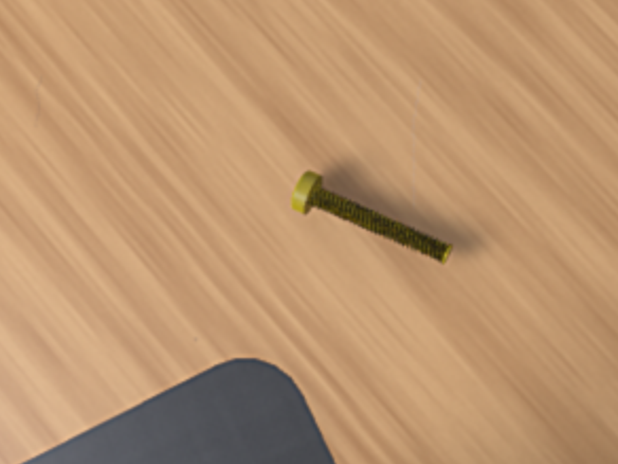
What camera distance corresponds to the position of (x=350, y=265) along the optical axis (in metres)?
0.185

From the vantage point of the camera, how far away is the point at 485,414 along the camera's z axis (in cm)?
17.7

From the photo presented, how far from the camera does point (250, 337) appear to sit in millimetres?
187

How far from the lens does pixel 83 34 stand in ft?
0.657

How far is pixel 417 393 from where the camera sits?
0.180 meters

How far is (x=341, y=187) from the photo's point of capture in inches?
7.37

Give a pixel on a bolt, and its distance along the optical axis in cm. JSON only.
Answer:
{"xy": [365, 217], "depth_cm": 18.0}

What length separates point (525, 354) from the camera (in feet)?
0.581

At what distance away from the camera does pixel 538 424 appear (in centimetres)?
17.5
